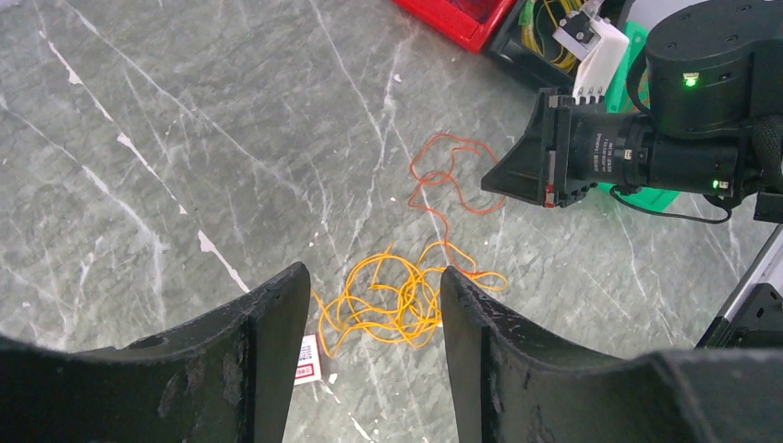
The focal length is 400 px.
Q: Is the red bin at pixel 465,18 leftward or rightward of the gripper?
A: right
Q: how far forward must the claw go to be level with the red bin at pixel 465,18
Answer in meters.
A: 0.361
